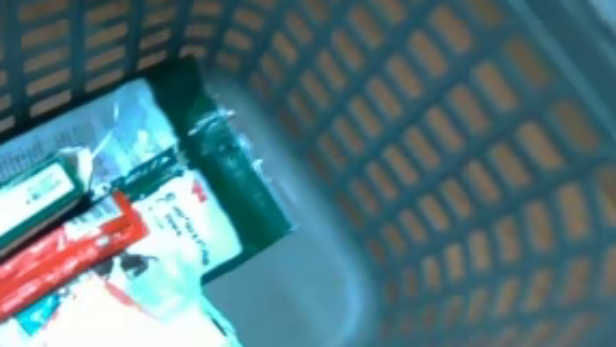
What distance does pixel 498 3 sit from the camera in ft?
0.982

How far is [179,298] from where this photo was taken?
31.4cm

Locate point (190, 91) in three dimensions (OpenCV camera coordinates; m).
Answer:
(-0.077, -0.054, 0.460)

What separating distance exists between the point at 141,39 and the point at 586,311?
283 mm

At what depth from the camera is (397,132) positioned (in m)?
0.390

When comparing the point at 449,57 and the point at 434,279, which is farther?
the point at 434,279

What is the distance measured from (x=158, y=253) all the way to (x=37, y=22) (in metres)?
0.148

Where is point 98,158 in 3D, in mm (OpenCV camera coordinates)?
(-126, -10, 427)

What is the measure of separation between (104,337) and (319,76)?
20.2 cm

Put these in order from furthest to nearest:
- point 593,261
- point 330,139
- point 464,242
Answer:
point 330,139 → point 464,242 → point 593,261

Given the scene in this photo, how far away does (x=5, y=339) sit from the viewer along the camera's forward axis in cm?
37.3

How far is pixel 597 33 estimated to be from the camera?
10.79 inches

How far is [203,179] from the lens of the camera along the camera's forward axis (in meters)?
0.445

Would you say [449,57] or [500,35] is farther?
[449,57]

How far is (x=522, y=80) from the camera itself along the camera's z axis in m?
0.311

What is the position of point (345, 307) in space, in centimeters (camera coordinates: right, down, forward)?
(2.5, 8.5, 45.6)

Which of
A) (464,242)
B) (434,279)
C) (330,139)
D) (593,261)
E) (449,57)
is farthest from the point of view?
(330,139)

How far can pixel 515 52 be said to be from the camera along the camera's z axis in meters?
0.306

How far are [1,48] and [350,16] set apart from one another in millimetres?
176

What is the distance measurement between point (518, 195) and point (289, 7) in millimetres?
166

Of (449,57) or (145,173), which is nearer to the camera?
(449,57)

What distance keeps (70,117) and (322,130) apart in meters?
0.152

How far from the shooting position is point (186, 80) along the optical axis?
1.514ft
